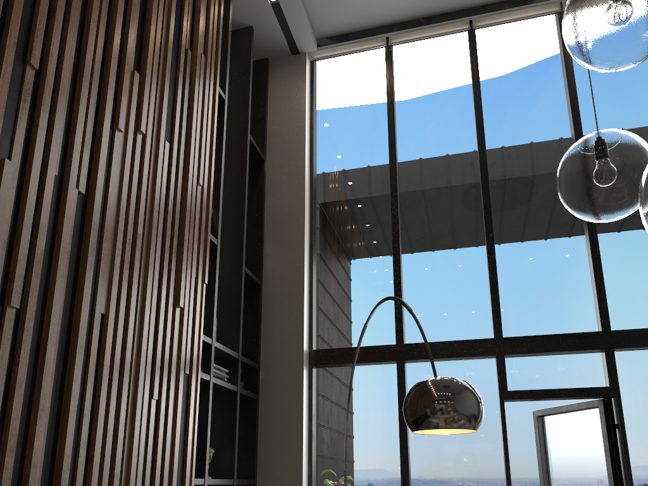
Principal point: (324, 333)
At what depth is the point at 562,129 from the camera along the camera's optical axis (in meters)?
5.25

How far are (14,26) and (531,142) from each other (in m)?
4.49

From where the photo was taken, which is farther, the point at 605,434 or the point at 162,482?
the point at 605,434

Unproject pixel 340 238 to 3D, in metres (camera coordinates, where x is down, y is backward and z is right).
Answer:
(-0.95, -5.55, 0.17)

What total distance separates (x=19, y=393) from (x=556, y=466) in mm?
4453

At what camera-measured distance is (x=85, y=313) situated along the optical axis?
2.53 metres

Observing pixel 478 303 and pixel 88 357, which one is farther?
pixel 478 303

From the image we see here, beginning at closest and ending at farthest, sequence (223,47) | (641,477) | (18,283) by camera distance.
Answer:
(18,283) < (641,477) < (223,47)

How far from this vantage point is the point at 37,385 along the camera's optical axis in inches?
88.8

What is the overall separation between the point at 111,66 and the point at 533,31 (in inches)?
179

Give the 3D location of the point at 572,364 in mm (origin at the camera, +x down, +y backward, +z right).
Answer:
(268, -4688, 2102)

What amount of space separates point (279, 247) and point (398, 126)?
180cm

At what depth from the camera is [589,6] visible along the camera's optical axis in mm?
1200

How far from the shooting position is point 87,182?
8.75ft

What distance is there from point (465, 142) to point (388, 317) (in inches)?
75.6

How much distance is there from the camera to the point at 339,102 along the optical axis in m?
5.97

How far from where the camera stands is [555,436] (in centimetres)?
504

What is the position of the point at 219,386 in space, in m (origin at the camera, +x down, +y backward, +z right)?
(0.42, -4.34, -0.82)

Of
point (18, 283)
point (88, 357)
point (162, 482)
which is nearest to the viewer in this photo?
point (18, 283)

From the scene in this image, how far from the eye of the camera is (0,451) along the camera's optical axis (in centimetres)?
207

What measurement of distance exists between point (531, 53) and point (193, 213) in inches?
158

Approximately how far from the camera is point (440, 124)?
5.59 metres

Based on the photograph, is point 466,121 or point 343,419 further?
point 466,121
